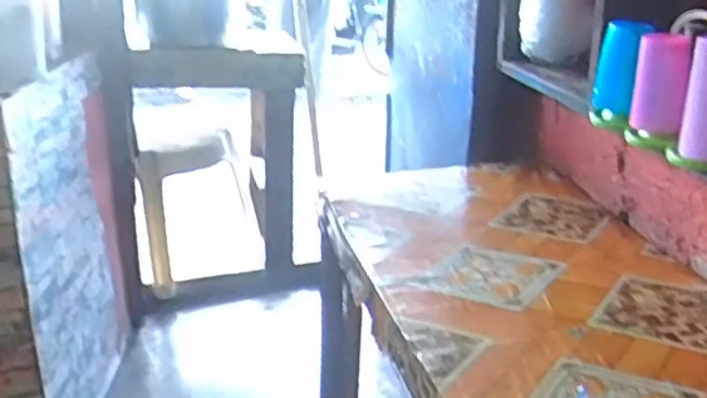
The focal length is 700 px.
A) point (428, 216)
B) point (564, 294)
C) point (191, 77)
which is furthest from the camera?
point (191, 77)

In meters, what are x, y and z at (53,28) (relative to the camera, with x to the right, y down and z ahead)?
(-0.625, -0.362, 1.539)

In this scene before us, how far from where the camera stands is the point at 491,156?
4.380 ft

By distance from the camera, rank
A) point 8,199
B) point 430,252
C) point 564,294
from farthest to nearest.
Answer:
point 8,199
point 430,252
point 564,294

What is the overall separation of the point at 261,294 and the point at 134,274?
38.5 centimetres

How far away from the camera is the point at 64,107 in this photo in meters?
1.565

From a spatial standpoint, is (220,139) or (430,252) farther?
(220,139)

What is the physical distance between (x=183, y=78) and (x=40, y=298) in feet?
2.830

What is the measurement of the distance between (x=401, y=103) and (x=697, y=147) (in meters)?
1.222

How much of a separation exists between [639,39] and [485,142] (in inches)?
21.80

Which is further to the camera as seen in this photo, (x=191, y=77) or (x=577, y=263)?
(x=191, y=77)

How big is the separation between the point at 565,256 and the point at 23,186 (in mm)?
991

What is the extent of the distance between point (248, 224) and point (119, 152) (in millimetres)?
462

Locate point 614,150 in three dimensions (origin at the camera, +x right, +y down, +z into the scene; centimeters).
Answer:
(40.9, -7.6, 105.8)

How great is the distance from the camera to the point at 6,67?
4.625 ft

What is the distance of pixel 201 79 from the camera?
2.068 metres

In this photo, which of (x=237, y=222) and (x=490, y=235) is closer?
(x=490, y=235)

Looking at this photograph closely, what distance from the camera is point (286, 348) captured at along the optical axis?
2.292 metres

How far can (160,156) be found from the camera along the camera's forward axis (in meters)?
2.038

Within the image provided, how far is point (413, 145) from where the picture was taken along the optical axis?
5.789ft

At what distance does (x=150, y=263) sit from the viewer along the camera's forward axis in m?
2.082

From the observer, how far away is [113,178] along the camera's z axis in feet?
6.181

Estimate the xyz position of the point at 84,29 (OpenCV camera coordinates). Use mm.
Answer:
(-618, -396, 1688)
